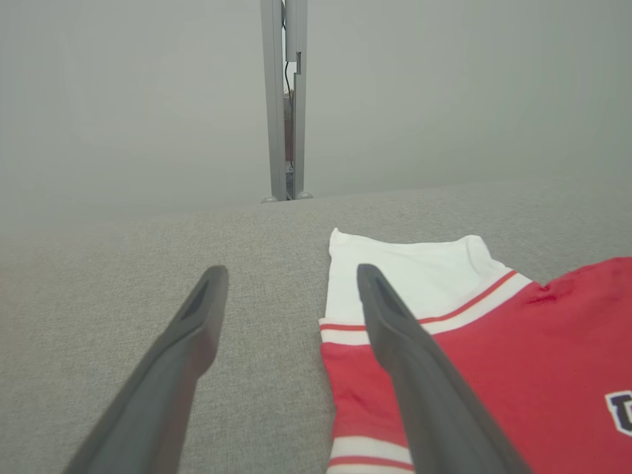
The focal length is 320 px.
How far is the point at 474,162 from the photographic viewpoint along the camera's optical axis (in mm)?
746

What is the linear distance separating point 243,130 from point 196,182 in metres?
0.14

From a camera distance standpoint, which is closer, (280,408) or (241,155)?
(280,408)

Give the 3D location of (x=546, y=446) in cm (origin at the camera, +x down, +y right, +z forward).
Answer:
(9.7, 10.7, 14.7)

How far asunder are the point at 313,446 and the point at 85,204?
656 millimetres

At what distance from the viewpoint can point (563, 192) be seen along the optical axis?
0.43 m

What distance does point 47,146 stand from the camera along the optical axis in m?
0.53

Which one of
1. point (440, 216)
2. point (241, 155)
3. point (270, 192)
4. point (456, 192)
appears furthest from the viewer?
point (270, 192)

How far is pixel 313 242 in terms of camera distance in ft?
0.98

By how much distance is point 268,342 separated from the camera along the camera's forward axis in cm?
19.6

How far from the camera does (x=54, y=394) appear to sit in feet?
0.53

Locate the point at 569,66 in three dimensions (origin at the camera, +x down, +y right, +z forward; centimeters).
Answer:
(-33.8, 50.1, 66.5)

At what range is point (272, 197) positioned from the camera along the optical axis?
69.2cm

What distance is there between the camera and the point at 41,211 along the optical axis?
0.59 meters

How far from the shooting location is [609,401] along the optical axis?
16.8 cm

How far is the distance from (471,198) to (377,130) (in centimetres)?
32.1

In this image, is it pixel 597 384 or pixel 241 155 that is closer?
pixel 597 384

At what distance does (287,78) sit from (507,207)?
0.42m

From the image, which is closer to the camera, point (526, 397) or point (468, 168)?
point (526, 397)

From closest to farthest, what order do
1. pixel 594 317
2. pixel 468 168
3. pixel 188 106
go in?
1. pixel 594 317
2. pixel 188 106
3. pixel 468 168

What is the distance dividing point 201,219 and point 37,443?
0.786 feet

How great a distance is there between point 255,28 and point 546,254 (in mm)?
512

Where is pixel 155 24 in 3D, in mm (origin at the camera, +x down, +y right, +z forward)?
(-324, -244, 484)
